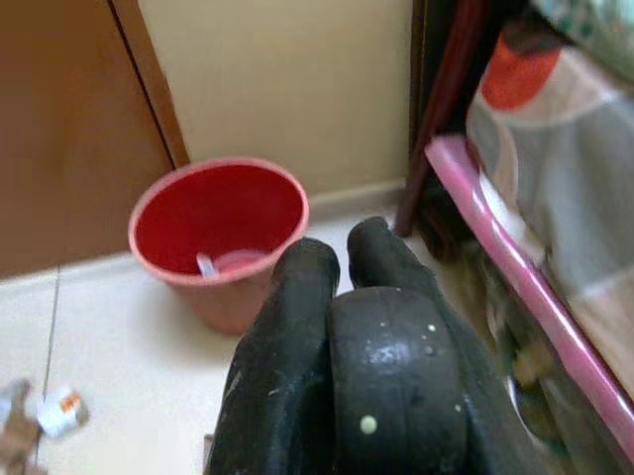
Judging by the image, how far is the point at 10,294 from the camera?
0.877m

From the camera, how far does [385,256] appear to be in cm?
8.4

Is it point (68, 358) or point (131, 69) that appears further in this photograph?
point (68, 358)

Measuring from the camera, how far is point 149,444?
0.704 m

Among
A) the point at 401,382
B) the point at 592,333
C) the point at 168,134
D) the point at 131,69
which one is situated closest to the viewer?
the point at 401,382

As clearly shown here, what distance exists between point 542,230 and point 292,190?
404 millimetres

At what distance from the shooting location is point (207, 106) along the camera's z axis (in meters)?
0.715

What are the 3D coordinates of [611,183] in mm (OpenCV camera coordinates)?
(334, -55, 462)

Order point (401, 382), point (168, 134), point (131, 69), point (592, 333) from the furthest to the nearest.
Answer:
point (168, 134) > point (131, 69) > point (592, 333) > point (401, 382)

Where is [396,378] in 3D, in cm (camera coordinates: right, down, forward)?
(1.3, 2.4, 6.5)

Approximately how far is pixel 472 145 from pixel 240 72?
0.410 meters

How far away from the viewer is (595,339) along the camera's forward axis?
1.641 feet

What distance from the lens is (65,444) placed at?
702 mm

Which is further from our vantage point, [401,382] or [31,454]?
[31,454]

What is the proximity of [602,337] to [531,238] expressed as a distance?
0.151 metres

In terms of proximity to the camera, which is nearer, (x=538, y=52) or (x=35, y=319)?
(x=538, y=52)

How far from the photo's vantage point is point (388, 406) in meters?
0.065

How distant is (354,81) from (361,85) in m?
0.017

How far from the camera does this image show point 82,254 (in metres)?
0.898

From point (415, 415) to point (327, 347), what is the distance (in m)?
0.018

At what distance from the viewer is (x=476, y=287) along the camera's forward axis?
0.861 meters

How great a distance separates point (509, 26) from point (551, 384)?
1.786ft

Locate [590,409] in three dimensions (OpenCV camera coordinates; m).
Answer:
(0.370, 0.242, 0.551)
